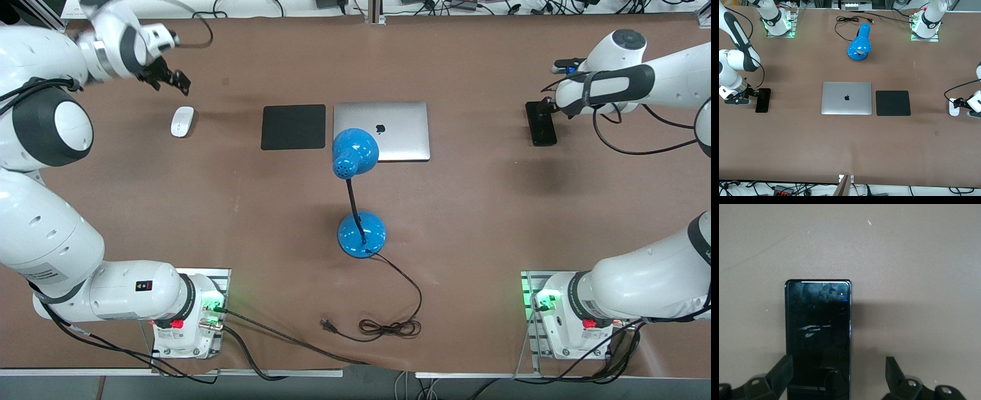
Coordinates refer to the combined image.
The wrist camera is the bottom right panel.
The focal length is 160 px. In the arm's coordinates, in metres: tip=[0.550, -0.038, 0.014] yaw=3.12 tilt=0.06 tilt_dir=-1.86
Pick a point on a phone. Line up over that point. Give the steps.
Phone: pixel (818, 334)
Spot straight below the gripper: (840, 357)
Offset right in the picture ≈ -0.024 m
Offset up in the picture ≈ 0.025 m
Picture right, in the arm's axes = (cos(yaw), sin(yaw)) = (cos(3.12), sin(3.12)) = (-1.000, 0.022)
Picture up, in the arm's axes = (-sin(yaw), cos(yaw)) = (-0.022, -1.000)
Move = offset right × picture right + offset up × picture up = -0.024 × (-1.000, 0.022) + 0.025 × (-0.022, -1.000) = (0.023, -0.026) m
New position = tip + move = (0.550, -0.038) + (0.023, -0.026) = (0.573, -0.064) m
Distance to move = √(0.023² + (-0.026)²) = 0.035 m
Lined up before the move (within 0.02 m)? 0.035 ≥ 0.02, so no
